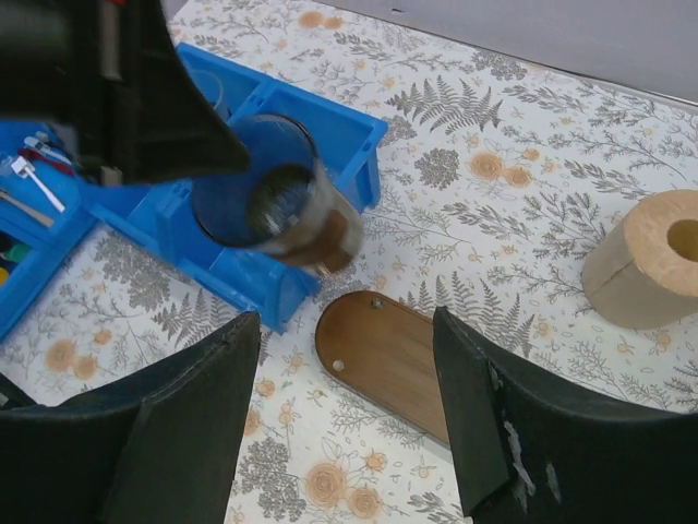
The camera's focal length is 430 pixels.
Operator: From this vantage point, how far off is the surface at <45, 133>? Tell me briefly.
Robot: Looks like 642 millimetres.
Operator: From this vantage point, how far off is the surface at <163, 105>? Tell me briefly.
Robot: Looks like 212 millimetres.
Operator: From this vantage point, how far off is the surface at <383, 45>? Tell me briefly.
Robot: Looks like 643 millimetres.
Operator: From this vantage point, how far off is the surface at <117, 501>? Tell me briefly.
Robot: Looks like 65 millimetres.
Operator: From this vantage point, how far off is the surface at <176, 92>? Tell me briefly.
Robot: Looks like 212 millimetres.
